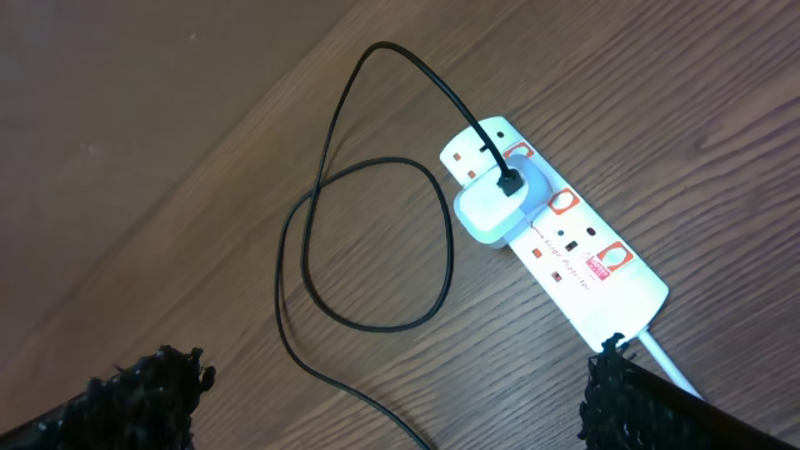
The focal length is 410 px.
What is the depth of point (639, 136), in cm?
31.9
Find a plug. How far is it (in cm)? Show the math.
Position in the image: (495, 208)
Opposite edges: (467, 230), (540, 171)
Apparent span = sqrt((540 - 467)**2 + (230 - 171)**2) = 94 px
True span ~ 6.8 cm
Distance from the camera = focal length * true span / apparent span = 410 * 6.8 / 94 = 29.7 cm
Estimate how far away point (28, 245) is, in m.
0.550
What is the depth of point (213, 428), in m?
0.452
